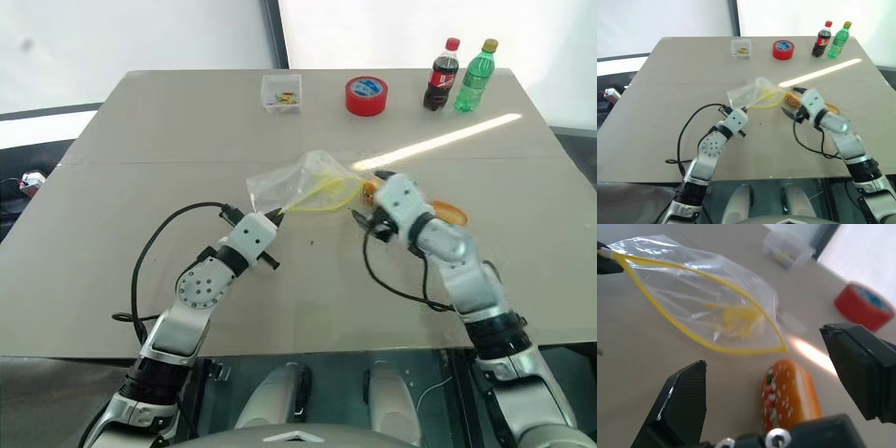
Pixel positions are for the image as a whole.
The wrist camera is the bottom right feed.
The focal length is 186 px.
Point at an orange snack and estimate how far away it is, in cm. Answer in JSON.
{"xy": [791, 394], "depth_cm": 15.6}
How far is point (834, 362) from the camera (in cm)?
8.6
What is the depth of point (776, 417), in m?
0.15
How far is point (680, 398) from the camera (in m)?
0.07
